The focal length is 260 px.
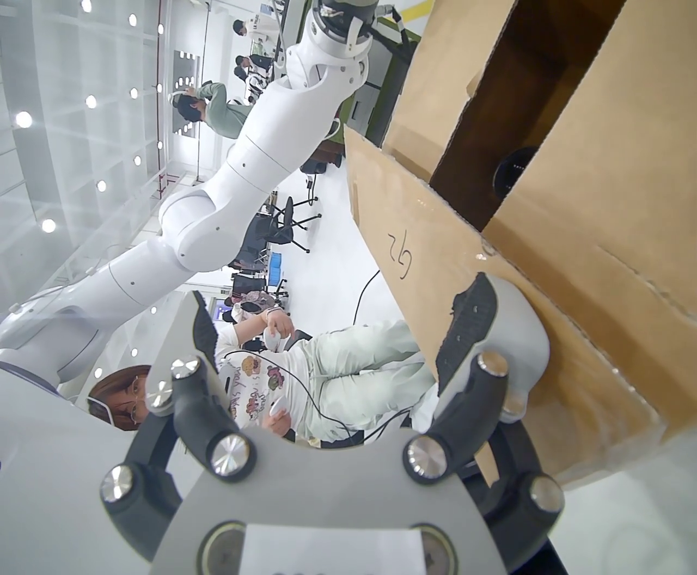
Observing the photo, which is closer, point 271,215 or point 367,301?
point 367,301

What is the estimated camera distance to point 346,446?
0.878 metres

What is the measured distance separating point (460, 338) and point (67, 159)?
6.063 metres

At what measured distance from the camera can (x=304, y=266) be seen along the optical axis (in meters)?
3.512

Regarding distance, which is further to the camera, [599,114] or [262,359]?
[262,359]

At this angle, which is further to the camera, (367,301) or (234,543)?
(367,301)

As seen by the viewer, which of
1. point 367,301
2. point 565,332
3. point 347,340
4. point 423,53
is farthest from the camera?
point 367,301

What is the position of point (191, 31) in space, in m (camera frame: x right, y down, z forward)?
(-2.921, -4.978, 4.868)

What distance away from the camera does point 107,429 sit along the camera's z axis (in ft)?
0.968

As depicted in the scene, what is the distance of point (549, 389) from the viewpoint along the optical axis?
0.288 ft

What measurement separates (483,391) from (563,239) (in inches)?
3.41

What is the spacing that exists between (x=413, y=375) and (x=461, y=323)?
783 mm

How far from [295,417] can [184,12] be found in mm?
7480

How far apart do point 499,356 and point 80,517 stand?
38.5cm

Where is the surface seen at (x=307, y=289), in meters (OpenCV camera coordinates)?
(-0.383, 0.166, 3.294)

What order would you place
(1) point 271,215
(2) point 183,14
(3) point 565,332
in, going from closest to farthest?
(3) point 565,332, (1) point 271,215, (2) point 183,14

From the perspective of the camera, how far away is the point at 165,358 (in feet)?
0.284

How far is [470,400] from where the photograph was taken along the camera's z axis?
6.6 cm

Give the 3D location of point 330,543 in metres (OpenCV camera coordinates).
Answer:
(-0.001, 0.049, 0.045)

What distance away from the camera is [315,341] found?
1037 mm

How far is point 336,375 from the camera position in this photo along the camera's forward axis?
94.9cm

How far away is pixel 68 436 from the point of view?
251mm

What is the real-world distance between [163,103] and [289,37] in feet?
19.397
